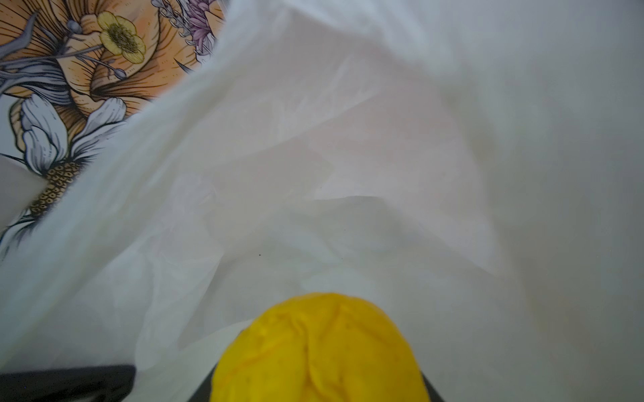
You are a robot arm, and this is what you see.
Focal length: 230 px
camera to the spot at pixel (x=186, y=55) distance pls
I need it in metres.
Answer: 0.445 metres.
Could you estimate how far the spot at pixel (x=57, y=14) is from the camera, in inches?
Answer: 12.5 inches.
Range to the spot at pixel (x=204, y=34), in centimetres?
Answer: 45.9 centimetres.
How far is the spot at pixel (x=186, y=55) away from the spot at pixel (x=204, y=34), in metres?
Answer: 0.059 metres.
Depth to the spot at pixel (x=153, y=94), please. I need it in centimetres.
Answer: 41.9 centimetres.
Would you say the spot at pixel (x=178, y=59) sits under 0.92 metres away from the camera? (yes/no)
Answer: Yes.
